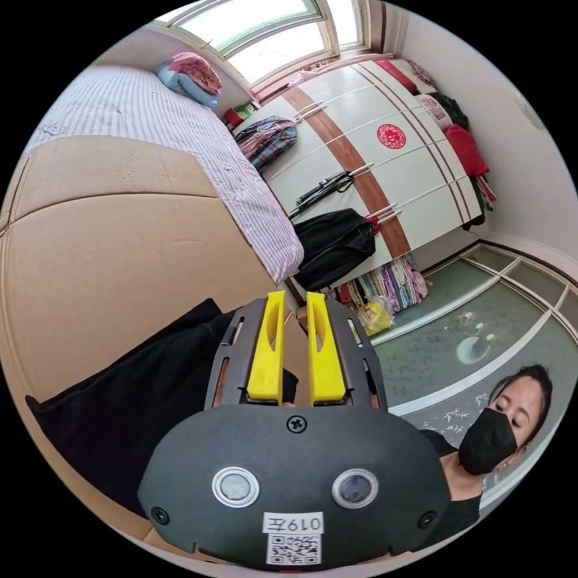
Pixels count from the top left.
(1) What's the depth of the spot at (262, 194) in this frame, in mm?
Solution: About 1110 millimetres
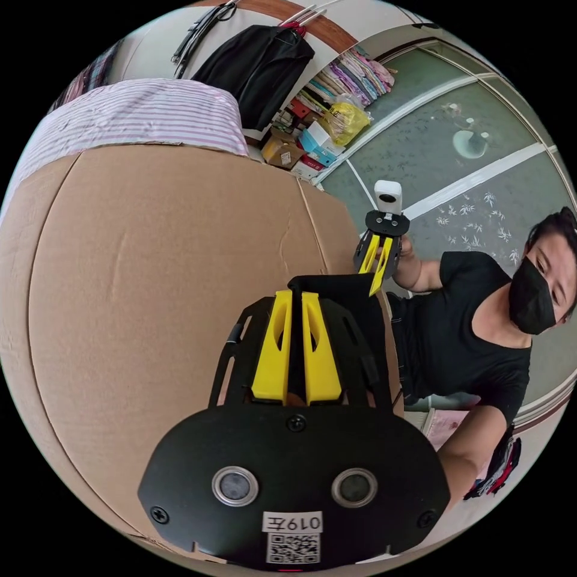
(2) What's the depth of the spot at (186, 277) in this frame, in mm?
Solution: About 199 millimetres
